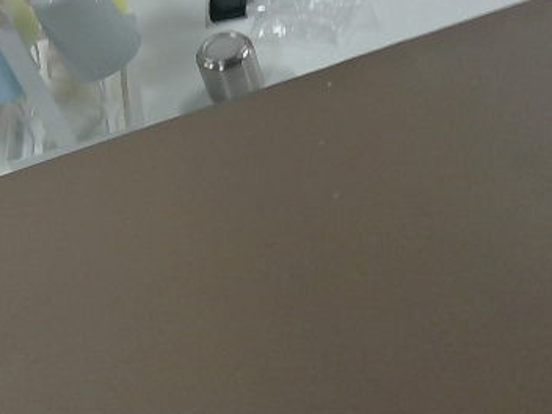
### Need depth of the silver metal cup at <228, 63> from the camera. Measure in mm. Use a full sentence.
From the viewpoint of this photo, the silver metal cup at <228, 63> is 622 millimeters away.

